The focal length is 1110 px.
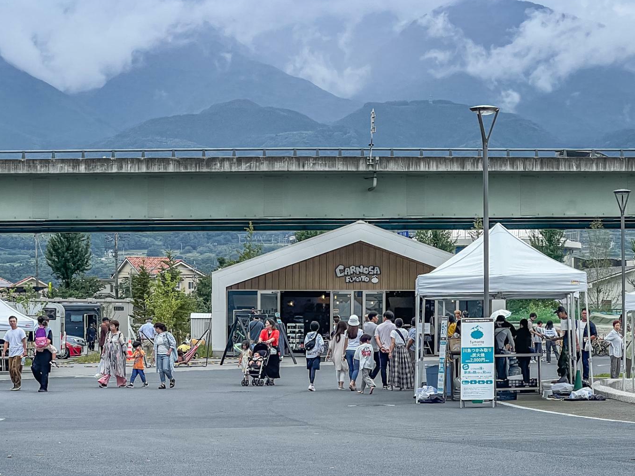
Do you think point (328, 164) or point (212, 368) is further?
point (328, 164)

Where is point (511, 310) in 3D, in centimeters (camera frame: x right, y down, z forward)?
(1161, 434, 6689)

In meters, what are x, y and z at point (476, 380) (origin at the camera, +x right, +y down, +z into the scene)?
(2.79, 2.50, 19.66)

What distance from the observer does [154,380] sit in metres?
30.4

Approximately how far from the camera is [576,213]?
4740cm

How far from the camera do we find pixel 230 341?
45.3m

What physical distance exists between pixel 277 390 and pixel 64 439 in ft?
38.2

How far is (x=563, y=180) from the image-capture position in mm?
47361

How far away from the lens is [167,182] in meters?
46.6

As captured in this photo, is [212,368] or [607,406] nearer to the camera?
[607,406]

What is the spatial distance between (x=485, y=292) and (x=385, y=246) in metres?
24.8

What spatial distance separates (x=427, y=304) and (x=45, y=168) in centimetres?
1802

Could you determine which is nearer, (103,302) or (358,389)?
(358,389)

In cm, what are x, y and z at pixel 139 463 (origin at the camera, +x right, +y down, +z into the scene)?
(-180, 228, 1120)

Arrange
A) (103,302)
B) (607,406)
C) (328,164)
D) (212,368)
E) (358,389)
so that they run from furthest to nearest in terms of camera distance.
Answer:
(103,302), (328,164), (212,368), (358,389), (607,406)

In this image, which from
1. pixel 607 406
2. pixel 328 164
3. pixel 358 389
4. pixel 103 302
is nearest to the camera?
pixel 607 406

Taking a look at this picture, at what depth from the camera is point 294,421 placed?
16.7 meters

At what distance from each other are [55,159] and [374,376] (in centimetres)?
2379

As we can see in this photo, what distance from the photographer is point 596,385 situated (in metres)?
23.8

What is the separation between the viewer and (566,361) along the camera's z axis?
2397 centimetres

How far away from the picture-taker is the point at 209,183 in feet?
153

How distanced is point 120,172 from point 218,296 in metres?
6.51

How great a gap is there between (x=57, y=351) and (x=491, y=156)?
22.4 meters
